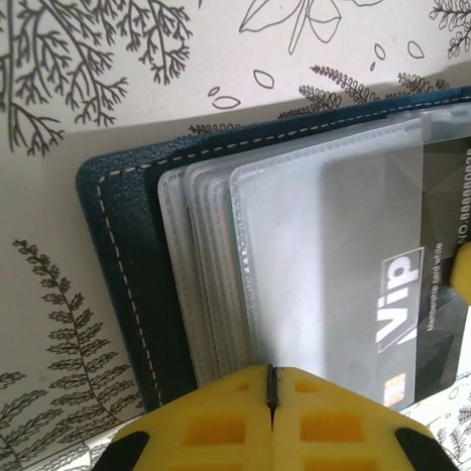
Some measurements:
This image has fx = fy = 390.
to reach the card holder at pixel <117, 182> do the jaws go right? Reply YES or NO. NO.
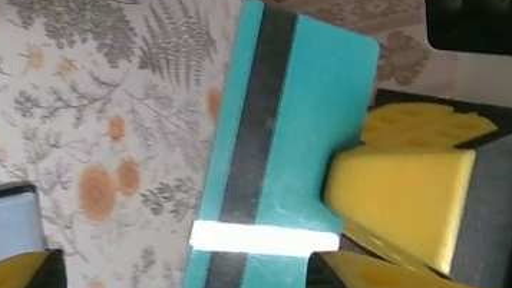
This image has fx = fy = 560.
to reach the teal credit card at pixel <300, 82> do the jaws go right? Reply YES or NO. YES.
